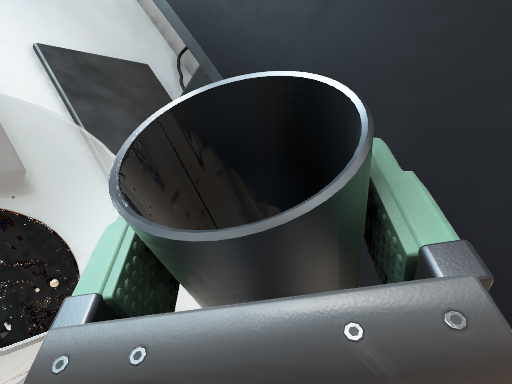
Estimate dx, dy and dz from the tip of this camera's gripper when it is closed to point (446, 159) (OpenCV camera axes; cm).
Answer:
(11.3, -2.1, 5.7)

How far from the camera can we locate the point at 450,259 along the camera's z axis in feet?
0.228

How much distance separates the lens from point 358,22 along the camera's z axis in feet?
0.713

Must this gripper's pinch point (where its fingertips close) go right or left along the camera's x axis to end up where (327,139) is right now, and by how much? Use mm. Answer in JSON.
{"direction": "right", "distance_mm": 26}

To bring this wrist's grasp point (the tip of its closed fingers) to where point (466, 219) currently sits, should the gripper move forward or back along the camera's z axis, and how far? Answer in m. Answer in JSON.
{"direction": "forward", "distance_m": 0.051}

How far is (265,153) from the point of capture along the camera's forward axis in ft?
0.476

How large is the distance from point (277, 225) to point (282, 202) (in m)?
0.100

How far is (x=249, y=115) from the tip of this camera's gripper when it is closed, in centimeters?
3.4

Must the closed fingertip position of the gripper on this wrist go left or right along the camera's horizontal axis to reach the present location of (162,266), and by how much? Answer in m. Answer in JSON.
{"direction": "left", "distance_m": 0.037}

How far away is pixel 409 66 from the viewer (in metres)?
0.199

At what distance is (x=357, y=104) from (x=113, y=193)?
0.074 metres

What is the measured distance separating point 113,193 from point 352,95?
0.075m

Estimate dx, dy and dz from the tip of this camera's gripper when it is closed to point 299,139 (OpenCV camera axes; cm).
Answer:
(1.7, -2.4, 0.2)

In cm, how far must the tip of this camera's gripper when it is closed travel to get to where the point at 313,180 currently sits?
2.9

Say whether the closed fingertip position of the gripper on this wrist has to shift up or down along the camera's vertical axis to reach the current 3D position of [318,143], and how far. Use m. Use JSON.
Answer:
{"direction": "up", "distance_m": 0.021}

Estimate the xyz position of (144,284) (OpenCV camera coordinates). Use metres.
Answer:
(-0.036, 0.030, 0.102)

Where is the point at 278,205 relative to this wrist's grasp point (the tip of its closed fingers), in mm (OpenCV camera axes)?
(10, 6, 37)

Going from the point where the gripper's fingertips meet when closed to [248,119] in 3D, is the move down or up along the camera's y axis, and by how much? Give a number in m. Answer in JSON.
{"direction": "up", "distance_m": 0.033}

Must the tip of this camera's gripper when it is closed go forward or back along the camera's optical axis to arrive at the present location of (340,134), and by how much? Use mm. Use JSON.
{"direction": "back", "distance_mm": 20}

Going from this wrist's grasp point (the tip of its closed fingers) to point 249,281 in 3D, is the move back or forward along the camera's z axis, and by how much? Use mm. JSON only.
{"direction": "back", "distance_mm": 51}
